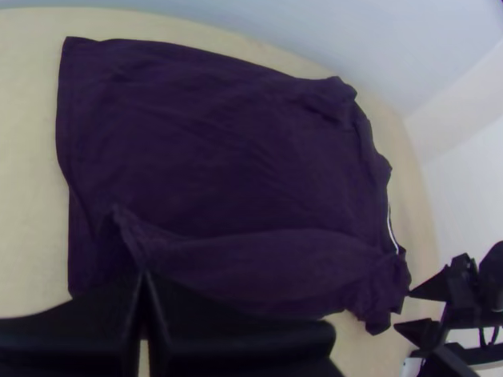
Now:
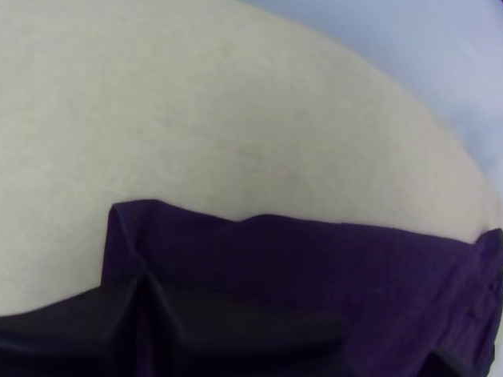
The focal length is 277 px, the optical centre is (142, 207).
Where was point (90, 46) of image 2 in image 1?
[37, 39]
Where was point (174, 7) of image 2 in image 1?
[72, 18]
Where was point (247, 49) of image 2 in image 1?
[106, 29]
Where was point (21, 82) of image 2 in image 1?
[9, 55]
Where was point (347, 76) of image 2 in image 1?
[164, 30]
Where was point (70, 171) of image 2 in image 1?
[36, 79]
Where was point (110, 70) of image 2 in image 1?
[47, 46]
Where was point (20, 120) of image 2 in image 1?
[12, 67]
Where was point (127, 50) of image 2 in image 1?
[53, 38]
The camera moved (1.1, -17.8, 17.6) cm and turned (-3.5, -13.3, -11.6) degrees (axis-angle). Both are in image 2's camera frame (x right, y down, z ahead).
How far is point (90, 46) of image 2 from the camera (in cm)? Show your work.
Same point in image 1: (37, 39)
Lens distortion: too large to triangulate
Depth ~ 15.1 cm
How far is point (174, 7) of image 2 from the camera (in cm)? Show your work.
Same point in image 1: (72, 18)
Lens distortion: too large to triangulate
Depth ~ 16.2 cm
